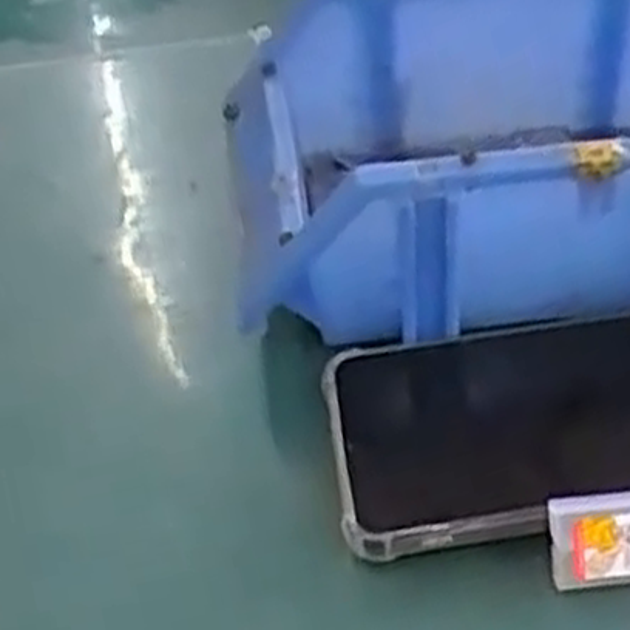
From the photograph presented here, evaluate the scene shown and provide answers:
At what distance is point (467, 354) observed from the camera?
0.406m

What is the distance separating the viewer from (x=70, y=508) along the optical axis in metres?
0.416

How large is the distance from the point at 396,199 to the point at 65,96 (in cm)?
21.1

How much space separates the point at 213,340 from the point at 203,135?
0.423 feet

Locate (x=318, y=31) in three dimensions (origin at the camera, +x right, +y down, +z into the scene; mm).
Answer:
(3, -101, 461)

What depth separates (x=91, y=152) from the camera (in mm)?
497

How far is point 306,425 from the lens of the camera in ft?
1.308

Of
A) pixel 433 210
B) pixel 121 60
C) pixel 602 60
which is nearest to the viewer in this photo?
pixel 433 210

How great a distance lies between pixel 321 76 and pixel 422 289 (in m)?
0.116

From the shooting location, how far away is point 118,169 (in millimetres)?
493

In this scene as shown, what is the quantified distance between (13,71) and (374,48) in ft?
0.547

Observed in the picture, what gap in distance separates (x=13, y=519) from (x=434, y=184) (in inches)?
7.04

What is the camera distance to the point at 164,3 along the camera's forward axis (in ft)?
1.999

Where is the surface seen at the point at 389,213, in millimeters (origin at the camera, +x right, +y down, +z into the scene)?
(23, -30, 371)

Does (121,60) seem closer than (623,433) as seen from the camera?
No

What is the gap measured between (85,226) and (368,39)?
124mm

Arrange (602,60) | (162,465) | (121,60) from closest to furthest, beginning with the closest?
1. (162,465)
2. (602,60)
3. (121,60)

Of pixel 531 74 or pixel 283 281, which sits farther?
pixel 531 74

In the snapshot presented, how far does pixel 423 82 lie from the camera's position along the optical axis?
18.86 inches

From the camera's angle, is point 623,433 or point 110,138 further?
point 110,138

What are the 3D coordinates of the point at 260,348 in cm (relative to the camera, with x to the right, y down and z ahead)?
(-1.8, 1.2, 41.4)

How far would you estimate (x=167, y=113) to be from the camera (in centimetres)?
53.9

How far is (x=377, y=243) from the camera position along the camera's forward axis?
0.381 m
